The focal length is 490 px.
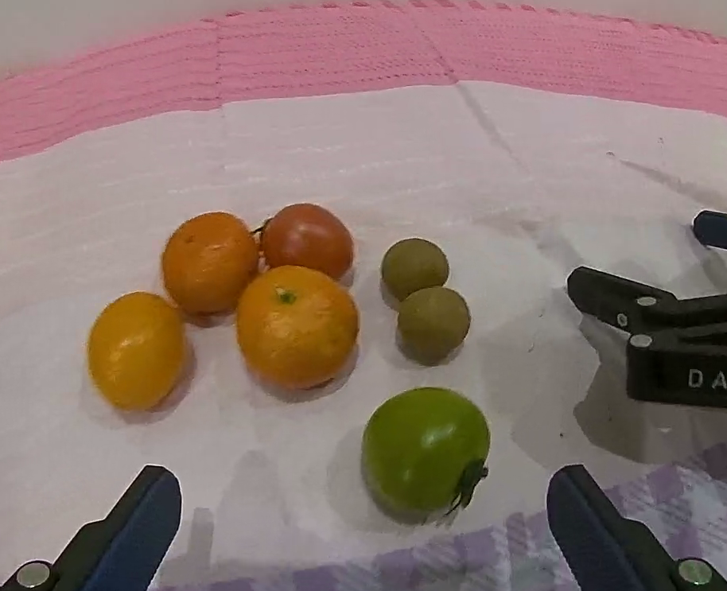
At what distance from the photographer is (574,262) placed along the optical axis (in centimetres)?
22.6

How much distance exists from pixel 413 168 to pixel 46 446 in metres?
0.219

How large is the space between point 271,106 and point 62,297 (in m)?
0.168

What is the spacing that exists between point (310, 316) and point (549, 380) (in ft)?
0.331

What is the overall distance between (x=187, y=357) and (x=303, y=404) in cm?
5.0

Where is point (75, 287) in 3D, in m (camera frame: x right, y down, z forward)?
(-0.131, -0.006, 0.197)

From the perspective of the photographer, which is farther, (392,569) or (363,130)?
(363,130)

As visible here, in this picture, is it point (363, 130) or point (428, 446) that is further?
point (363, 130)

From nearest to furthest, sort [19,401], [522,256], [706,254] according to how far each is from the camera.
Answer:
[19,401] < [522,256] < [706,254]

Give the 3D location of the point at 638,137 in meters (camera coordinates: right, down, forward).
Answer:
(0.204, -0.122, 0.314)

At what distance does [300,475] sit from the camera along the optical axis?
0.523 feet

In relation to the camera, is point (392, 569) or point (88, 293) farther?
point (88, 293)

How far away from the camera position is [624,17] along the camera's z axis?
409 millimetres

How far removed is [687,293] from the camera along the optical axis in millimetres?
226

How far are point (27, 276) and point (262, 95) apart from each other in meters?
0.179

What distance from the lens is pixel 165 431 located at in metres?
0.163

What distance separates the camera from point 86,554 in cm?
6.8

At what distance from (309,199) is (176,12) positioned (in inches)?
9.65

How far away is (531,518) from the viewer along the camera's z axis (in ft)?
0.509

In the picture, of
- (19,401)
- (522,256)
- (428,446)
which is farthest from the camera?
(522,256)

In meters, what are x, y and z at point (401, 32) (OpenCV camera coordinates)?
(0.030, -0.215, 0.358)

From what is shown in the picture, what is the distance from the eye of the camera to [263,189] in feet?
0.786

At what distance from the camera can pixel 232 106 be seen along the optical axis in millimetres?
282
